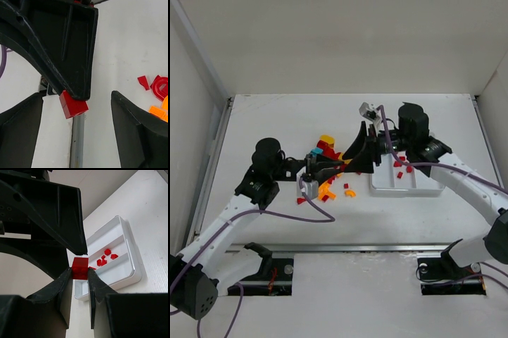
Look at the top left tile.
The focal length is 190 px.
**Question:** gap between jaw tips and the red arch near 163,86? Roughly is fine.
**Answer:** about 32 centimeters

